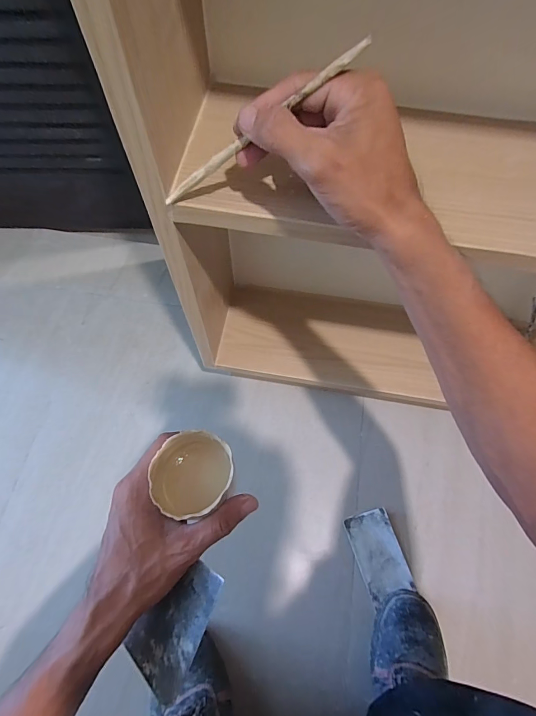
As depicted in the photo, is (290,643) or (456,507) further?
(456,507)

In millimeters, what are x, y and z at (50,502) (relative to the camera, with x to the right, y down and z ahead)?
(-374, 248, 615)

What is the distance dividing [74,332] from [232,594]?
0.582 metres

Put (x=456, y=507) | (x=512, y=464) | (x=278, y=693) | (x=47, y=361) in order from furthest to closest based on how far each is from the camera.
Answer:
(x=47, y=361)
(x=456, y=507)
(x=278, y=693)
(x=512, y=464)

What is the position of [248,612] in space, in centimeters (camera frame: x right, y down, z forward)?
(-3.0, 39.6, 55.8)

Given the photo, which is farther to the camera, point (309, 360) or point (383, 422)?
point (383, 422)

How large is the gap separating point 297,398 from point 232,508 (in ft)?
1.426

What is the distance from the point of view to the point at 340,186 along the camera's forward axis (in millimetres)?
216

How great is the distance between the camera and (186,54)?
283 mm

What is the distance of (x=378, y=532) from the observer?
0.603 m

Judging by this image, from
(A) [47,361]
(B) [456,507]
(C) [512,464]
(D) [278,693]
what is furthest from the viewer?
(A) [47,361]

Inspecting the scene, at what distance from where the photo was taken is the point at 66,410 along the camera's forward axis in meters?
0.684

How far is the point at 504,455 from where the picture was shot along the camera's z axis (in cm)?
25.1

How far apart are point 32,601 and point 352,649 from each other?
0.500 metres

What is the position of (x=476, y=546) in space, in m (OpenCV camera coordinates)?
(0.348, 0.314, 0.596)

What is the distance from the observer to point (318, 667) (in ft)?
1.769

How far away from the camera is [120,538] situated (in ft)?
0.882

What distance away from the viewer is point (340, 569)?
587 mm

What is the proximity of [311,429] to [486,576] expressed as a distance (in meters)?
0.362

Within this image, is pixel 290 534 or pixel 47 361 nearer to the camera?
pixel 290 534

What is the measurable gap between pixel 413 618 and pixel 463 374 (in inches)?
17.78

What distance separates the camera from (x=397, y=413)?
686 millimetres

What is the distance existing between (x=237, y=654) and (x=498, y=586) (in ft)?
1.383
